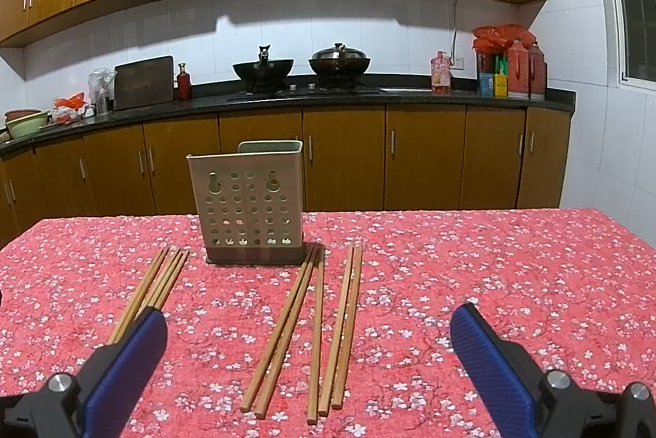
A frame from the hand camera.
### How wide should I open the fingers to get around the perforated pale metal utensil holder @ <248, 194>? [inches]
The breadth of the perforated pale metal utensil holder @ <248, 194> is about 5.1 in.

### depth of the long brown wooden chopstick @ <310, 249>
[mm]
Along the camera's viewing axis, the long brown wooden chopstick @ <310, 249> is 456 mm out.

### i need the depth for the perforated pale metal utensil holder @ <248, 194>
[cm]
In camera coordinates, the perforated pale metal utensil holder @ <248, 194> has a depth of 39.2 cm.

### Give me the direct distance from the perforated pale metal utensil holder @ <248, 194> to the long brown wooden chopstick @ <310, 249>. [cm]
The estimated distance from the long brown wooden chopstick @ <310, 249> to the perforated pale metal utensil holder @ <248, 194> is 11.9 cm.

